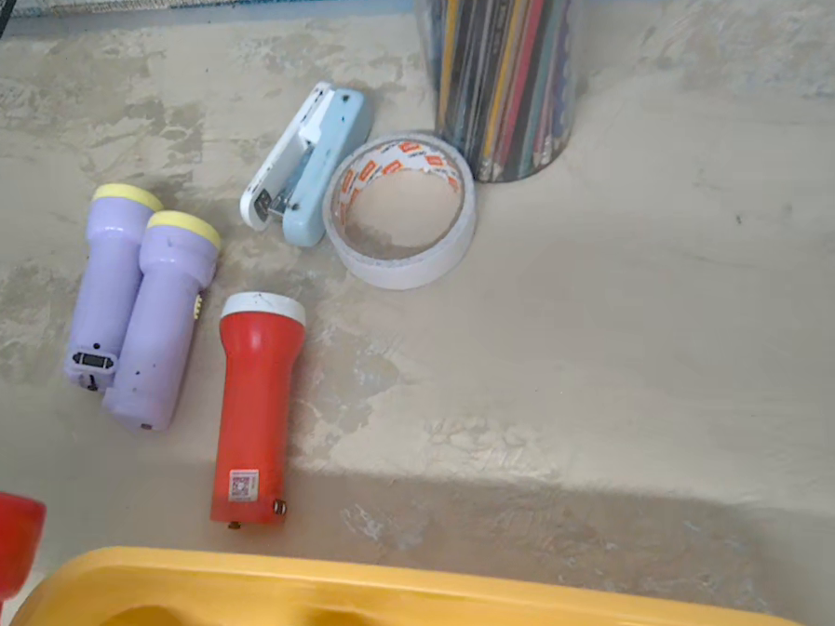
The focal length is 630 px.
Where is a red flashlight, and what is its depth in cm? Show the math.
Location: (257, 412)
Opposite edges: (221, 408), (290, 412)
Apparent size = √((290 - 221)² + (412 - 408)²) = 69 px
True size ≈ 3.7 cm
Distance from the camera = focal length · true size / apparent size = 630 · 3.7 / 69 = 33.8 cm
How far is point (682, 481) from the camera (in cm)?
30.6
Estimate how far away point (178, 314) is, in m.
0.377
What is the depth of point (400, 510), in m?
0.333
